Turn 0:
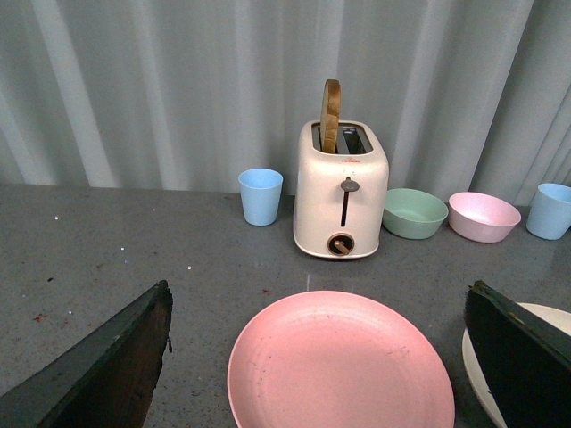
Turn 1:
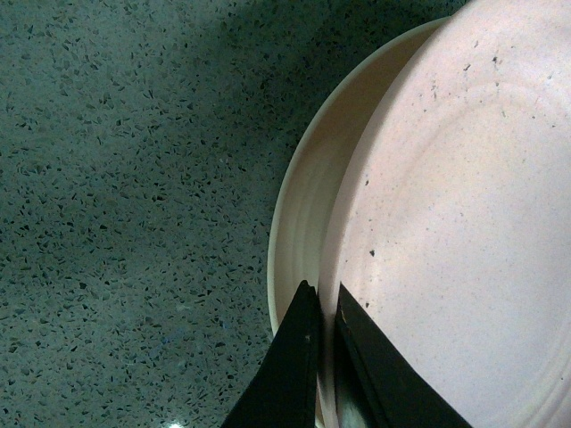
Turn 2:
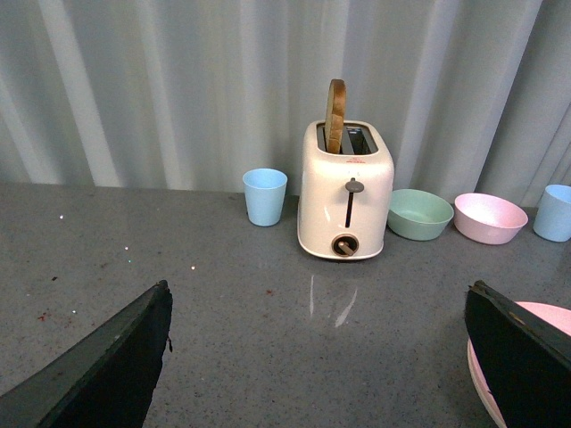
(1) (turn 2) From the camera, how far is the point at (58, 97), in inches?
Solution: Looks like 27.1 inches.
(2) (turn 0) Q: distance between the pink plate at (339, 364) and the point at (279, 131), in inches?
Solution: Estimated: 18.2 inches.
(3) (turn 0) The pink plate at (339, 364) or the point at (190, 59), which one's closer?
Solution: Should be the pink plate at (339, 364).
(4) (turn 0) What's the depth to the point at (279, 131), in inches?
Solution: It's 28.0 inches away.
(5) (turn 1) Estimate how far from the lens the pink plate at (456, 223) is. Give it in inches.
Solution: Approximately 5.2 inches.
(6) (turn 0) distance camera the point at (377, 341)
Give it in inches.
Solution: Maybe 17.2 inches.
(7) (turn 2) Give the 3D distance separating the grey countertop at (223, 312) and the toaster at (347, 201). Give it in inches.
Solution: Around 8.8 inches, point to point.
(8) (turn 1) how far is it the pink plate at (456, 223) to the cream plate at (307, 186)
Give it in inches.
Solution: Best guess: 2.3 inches.
